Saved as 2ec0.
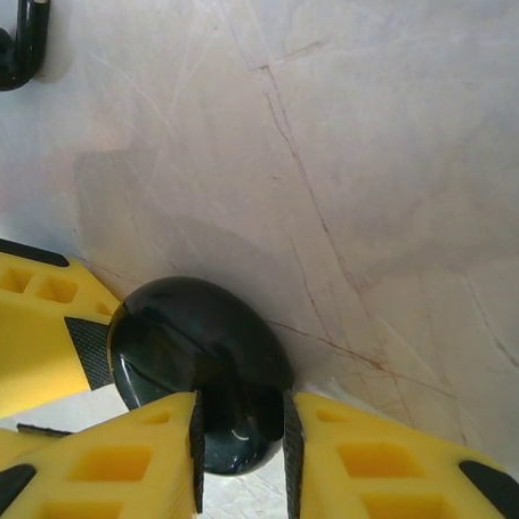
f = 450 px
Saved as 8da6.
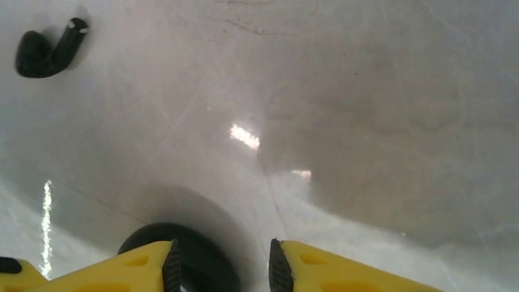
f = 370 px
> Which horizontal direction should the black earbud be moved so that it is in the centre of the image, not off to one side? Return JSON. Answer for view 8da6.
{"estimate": "right"}
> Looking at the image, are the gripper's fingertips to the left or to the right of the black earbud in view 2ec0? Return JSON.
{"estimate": "right"}
